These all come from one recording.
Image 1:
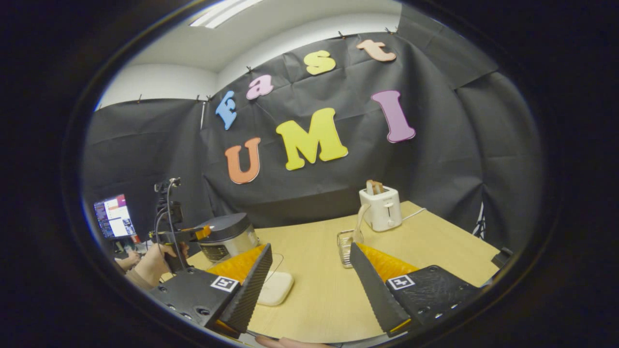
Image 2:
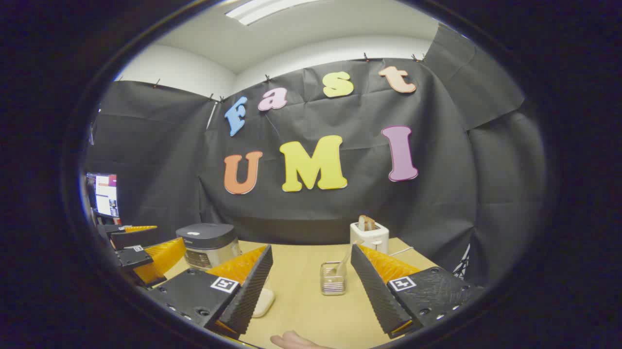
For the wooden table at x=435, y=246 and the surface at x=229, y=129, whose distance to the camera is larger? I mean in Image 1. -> the surface at x=229, y=129
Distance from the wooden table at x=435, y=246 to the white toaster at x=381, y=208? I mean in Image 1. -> 257 mm
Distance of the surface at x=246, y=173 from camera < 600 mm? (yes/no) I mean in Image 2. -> no
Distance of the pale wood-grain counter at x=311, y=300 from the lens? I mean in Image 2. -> 341 mm
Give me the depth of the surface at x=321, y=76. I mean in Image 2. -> 822 mm
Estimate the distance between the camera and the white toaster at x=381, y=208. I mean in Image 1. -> 521 mm
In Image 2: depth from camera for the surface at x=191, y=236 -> 421 mm
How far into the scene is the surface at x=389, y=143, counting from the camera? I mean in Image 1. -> 652 mm
